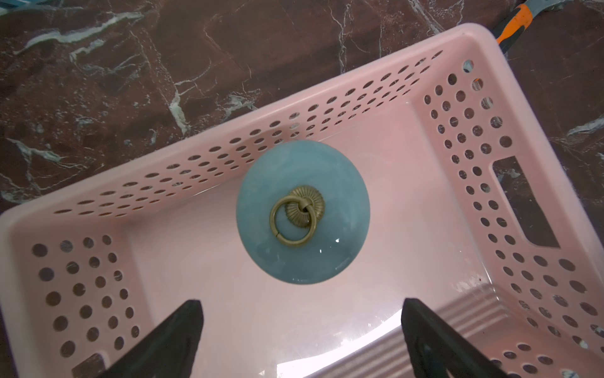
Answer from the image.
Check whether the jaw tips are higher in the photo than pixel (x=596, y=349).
Yes.

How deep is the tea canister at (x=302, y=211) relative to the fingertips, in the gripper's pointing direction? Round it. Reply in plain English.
Around 0.03 m forward.

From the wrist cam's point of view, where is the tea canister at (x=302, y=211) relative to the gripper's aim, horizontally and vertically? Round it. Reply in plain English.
0.00 m to the right and 0.03 m up in the gripper frame.

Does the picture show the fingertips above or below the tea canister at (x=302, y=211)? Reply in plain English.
In the picture, the fingertips are below the tea canister at (x=302, y=211).

